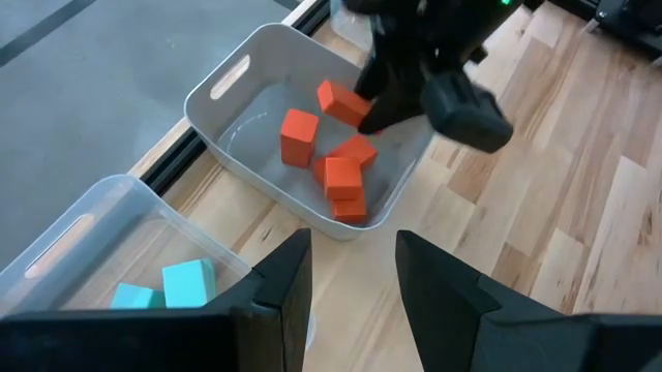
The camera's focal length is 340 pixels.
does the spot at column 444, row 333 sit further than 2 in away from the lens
Yes

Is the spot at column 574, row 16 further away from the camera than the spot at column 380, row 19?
Yes

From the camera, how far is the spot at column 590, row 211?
14.8 in

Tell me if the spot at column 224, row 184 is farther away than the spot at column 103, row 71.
No

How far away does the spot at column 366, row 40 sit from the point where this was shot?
16.3 in

